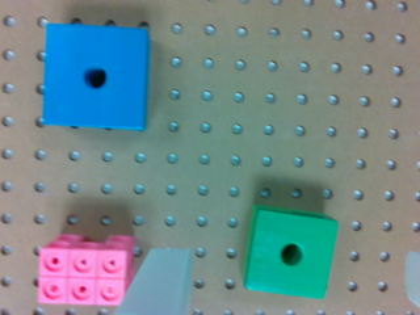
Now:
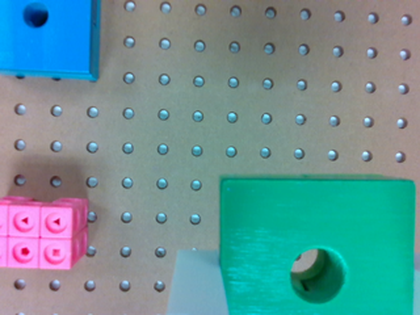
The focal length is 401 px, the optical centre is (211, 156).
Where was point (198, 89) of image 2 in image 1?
[237, 136]
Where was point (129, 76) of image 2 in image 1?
[173, 125]
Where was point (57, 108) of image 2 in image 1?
[107, 154]
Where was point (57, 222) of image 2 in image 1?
[112, 263]
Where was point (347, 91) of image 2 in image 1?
[371, 137]
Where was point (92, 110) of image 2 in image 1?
[140, 156]
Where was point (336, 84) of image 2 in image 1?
[362, 131]
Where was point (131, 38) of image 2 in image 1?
[176, 91]
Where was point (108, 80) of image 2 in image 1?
[154, 128]
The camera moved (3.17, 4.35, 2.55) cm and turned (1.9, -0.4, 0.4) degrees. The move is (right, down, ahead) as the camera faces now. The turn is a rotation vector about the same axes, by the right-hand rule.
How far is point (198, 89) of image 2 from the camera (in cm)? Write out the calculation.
Same point in image 1: (237, 136)
Lens distortion: small
Corrected for the turn = (237, 136) rotated by (-1.9, 0.4, -0.4) degrees = (240, 149)
Shift in y = 149 - 89 = 60 px
Pixels from centre = 149 - 156 = -7 px
Depth = (focal length × move down - pixels from centre × move ahead) / shift = (401 × 4.35 - (-7) × 2.55) / 60 = (1744.35 - (-17.85)) / 60 = 1762.2 / 60 = 29.4 cm
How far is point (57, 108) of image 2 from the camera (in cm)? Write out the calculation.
Same point in image 1: (107, 154)
Lens distortion: small
Corrected for the turn = (107, 154) rotated by (-1.9, 0.4, -0.4) degrees = (110, 168)
Shift in y = 168 - 108 = 60 px
Pixels from centre = 168 - 156 = 12 px
Depth = (focal length × move down - pixels from centre × move ahead) / shift = (401 × 4.35 - 12 × 2.55) / 60 = (1744.35 - 30.6) / 60 = 1713.75 / 60 = 28.6 cm
